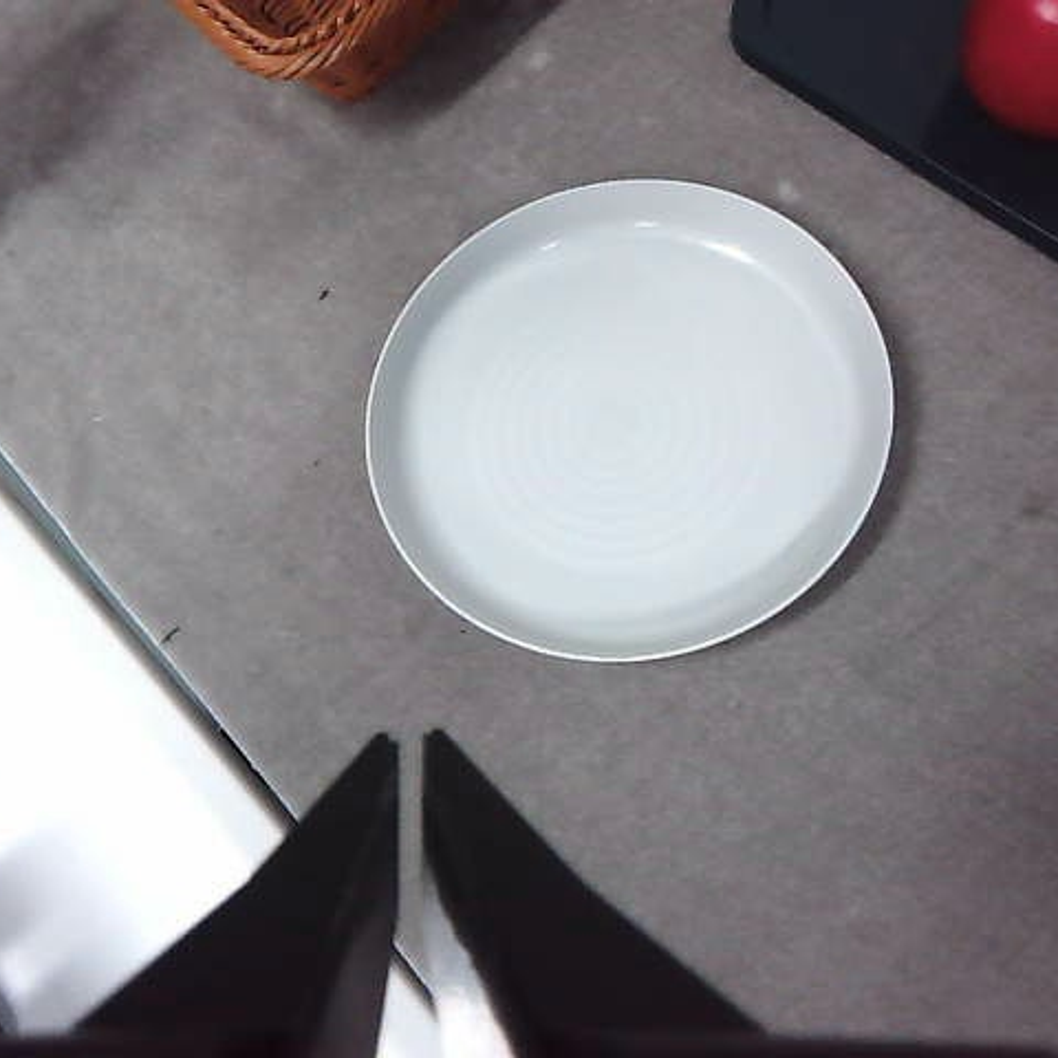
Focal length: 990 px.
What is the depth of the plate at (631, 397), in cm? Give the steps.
True size ≈ 18.5 cm
Opposite edges: (366, 420), (891, 420)
Apparent size = 891 − 366 = 525 px
Distance = focal length × true size ÷ apparent size = 990 × 18.5 ÷ 525 = 34.9 cm
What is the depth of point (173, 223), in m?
0.464
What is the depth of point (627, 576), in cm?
35.6
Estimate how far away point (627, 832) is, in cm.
33.5
